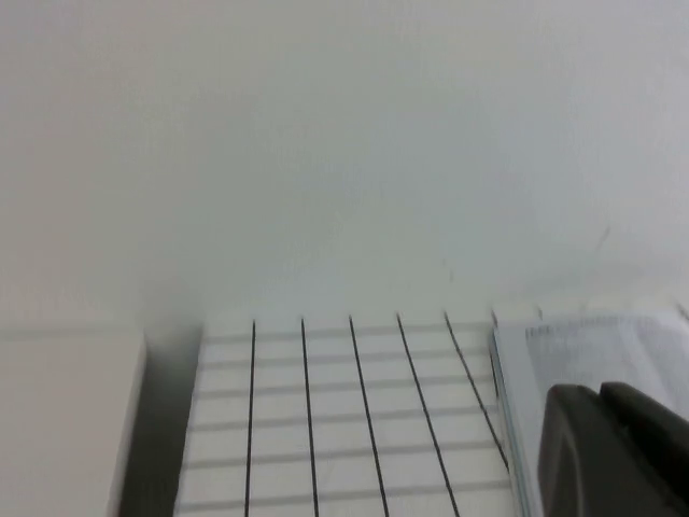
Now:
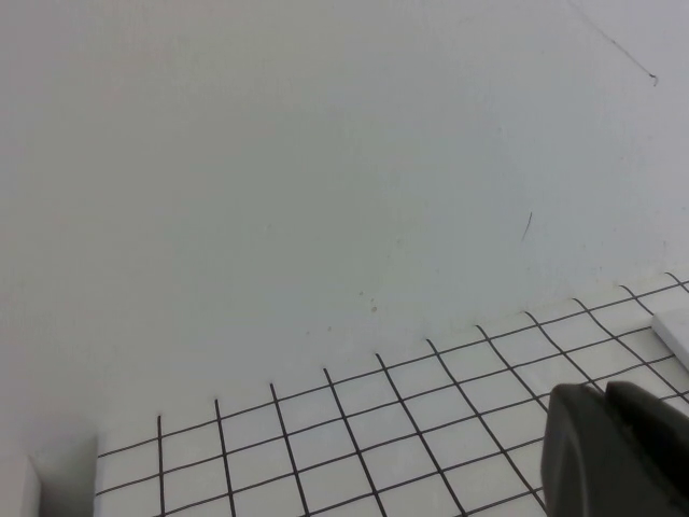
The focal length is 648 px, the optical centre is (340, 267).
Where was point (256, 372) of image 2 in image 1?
[341, 299]
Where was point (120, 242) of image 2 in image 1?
[259, 166]
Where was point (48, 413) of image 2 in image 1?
[169, 294]
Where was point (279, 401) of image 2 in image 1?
[355, 328]
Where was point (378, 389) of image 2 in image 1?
[442, 337]
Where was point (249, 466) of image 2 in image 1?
[323, 373]
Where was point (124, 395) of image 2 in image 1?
[230, 294]
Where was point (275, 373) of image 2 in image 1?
[355, 304]
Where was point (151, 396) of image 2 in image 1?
[251, 300]
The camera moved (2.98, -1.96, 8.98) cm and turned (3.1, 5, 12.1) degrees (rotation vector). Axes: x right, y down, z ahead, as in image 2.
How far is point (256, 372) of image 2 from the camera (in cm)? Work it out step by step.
Match in image 1: (341, 299)
Lens distortion: small
Without the rotation = (341, 299) rotated by (-3.1, -5, -12.1) degrees = (295, 339)
Disparity in x = 295 − 256 = 39 px
Pixels from centre = 295 − 340 = -45 px
Depth = (focal length × move right − pixels from centre × move ahead) ÷ disparity = (648 × 2.98 − (-45) × 8.98) ÷ 39 = (1931.04 − (-404.1)) ÷ 39 = 2335.14 ÷ 39 = 59.9 cm
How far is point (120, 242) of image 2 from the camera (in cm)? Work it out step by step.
Match in image 1: (259, 166)
Lens distortion: small
Without the rotation = (259, 166) rotated by (-3.1, -5, -12.1) degrees = (186, 225)
Disparity in x = 186 − 120 = 66 px
Pixels from centre = 186 − 340 = -154 px
Depth = (focal length × move right − pixels from centre × move ahead) ÷ disparity = (648 × 2.98 − (-154) × 8.98) ÷ 66 = (1931.04 − (-1382.92)) ÷ 66 = 3313.96 ÷ 66 = 50.2 cm
